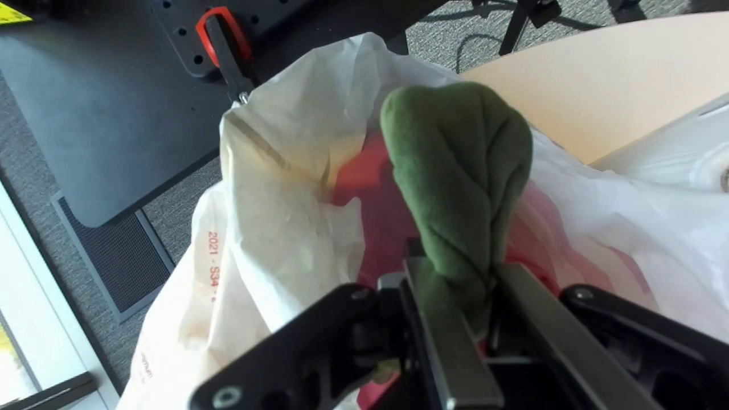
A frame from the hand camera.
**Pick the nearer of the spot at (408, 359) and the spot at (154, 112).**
The spot at (408, 359)

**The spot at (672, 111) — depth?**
12.6 in

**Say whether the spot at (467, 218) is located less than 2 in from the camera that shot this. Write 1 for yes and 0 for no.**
0

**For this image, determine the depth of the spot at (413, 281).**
4.7 in

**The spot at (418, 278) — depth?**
4.7 in

